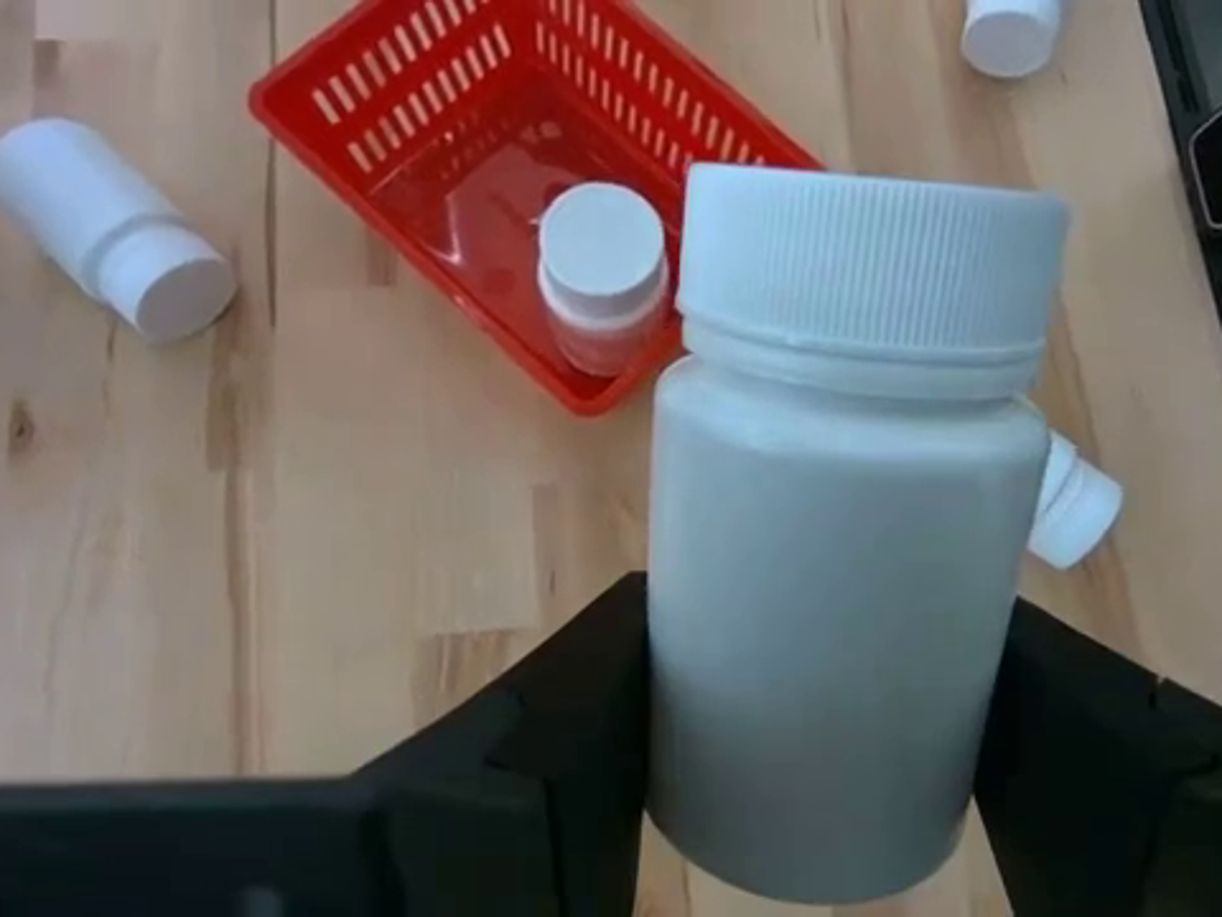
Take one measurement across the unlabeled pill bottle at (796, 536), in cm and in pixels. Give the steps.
Physical span ~ 3.5 cm
Edge pixels: (650, 525), (1023, 554)
Span in the image = sqrt((1023 - 650)**2 + (554 - 525)**2) = 374 px
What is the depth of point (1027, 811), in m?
0.08
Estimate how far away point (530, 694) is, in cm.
7.2
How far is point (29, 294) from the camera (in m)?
0.29
